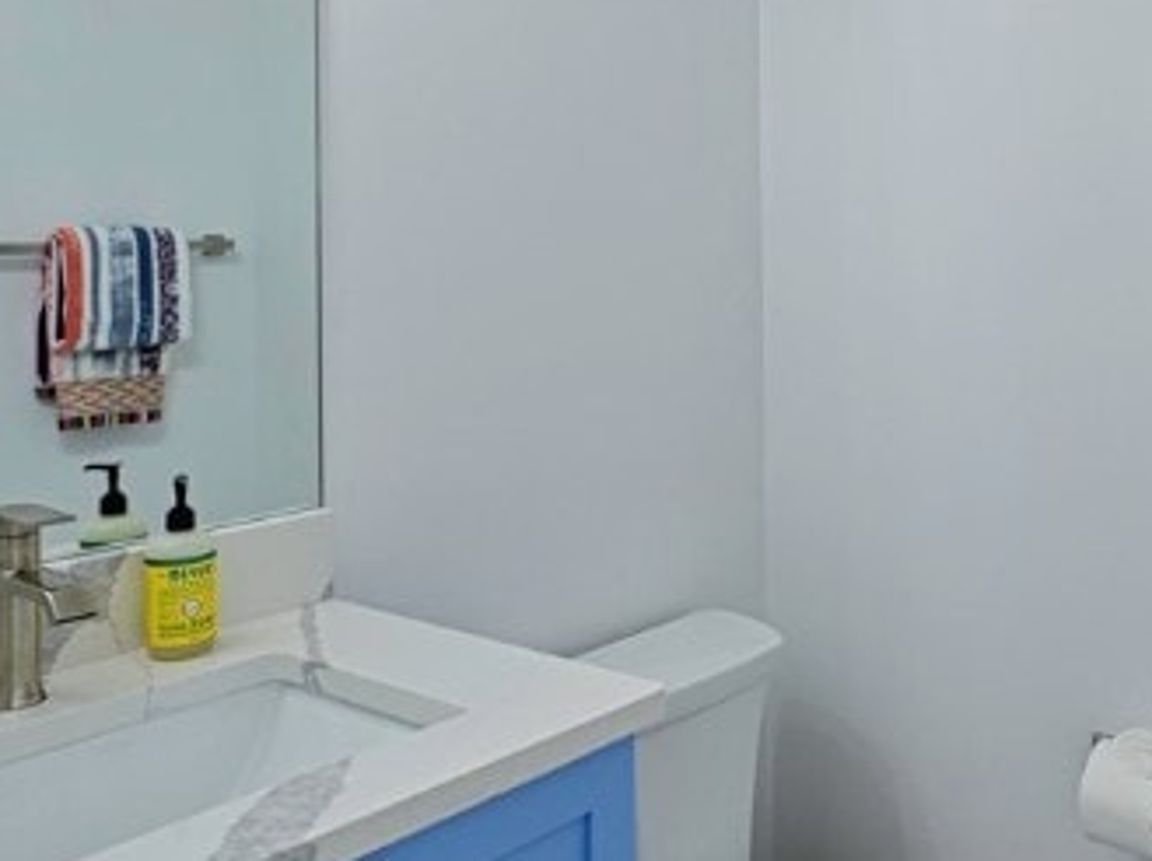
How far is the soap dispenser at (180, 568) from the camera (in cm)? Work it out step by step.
Edges: (181, 474), (180, 661)
Actual span ≈ 18.8 cm
Apparent span = √((181 − 180)² + (661 − 474)²) = 187 px
Focal length ≈ 1410 px
Distance from the camera = focal length × actual span ÷ apparent span = 1410 × 18.8 ÷ 187 = 141.8 cm
